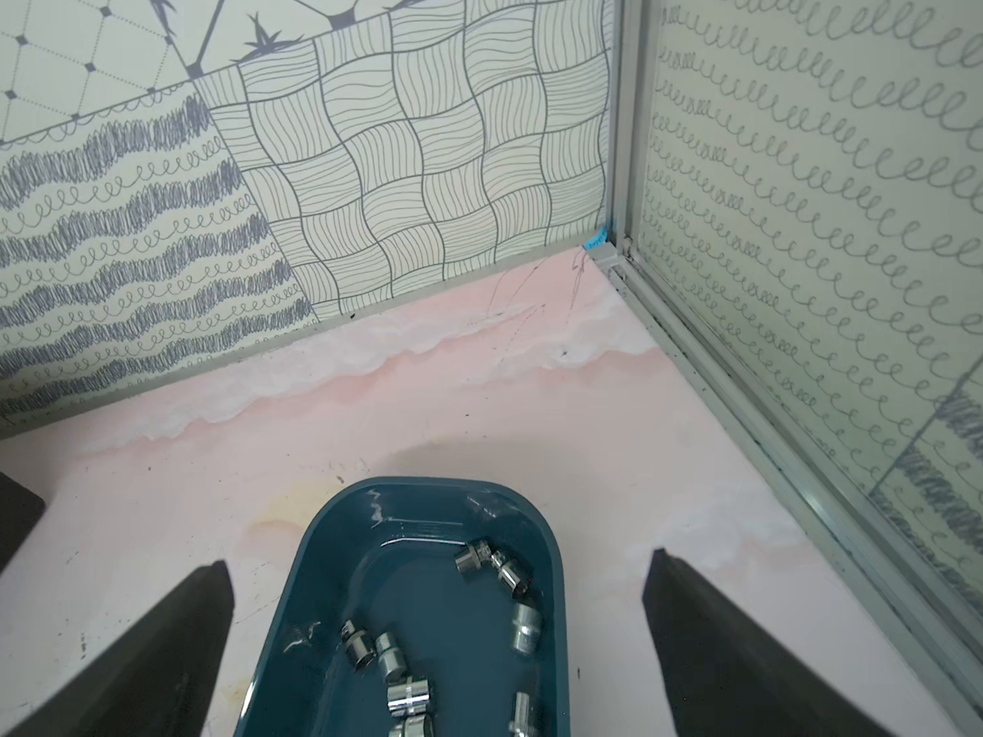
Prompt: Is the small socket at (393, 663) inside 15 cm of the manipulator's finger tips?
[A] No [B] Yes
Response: A

